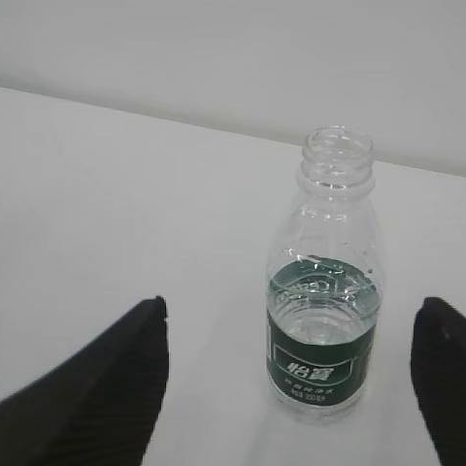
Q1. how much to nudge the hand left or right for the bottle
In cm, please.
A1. right 2.0 centimetres

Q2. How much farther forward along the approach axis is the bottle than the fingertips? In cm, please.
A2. ~9.0 centimetres

